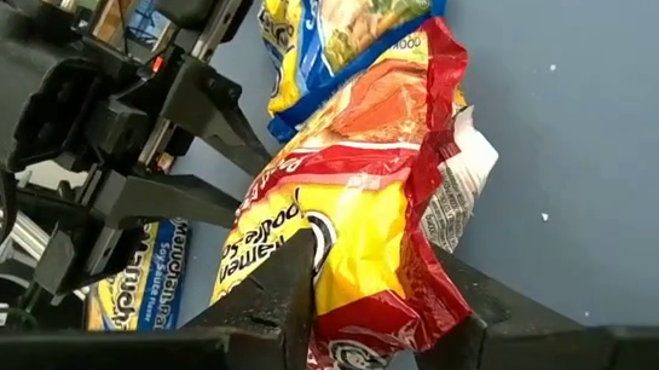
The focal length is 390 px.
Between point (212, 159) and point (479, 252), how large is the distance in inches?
9.05

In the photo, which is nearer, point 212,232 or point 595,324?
point 595,324

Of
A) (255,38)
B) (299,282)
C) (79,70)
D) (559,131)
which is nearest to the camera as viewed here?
(299,282)

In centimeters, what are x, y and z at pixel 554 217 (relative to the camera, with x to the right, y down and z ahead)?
(6.7, 1.0, 11.7)

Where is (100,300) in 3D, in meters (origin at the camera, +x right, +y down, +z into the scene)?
(-0.161, 0.081, 0.274)

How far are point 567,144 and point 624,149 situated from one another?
1.5cm

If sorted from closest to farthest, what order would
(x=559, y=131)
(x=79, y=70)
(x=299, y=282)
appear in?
(x=299, y=282) < (x=559, y=131) < (x=79, y=70)

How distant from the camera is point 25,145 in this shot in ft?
0.48

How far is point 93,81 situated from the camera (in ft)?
0.55

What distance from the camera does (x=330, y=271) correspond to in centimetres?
8.9

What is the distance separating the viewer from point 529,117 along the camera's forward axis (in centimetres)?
13.2

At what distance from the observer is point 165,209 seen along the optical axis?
0.620ft

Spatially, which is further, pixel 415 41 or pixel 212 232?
pixel 212 232

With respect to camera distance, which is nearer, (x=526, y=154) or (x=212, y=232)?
(x=526, y=154)

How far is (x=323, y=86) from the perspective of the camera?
18.9cm

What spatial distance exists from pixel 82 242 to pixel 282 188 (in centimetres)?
13.4

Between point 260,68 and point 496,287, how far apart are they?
0.852 ft

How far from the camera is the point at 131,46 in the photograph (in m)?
1.27

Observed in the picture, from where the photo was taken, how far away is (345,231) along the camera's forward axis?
0.09 metres

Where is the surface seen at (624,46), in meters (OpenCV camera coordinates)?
(0.089, -0.042, 0.118)

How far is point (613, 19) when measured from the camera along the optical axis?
0.400ft

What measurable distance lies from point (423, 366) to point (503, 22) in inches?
5.13

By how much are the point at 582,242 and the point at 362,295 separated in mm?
70
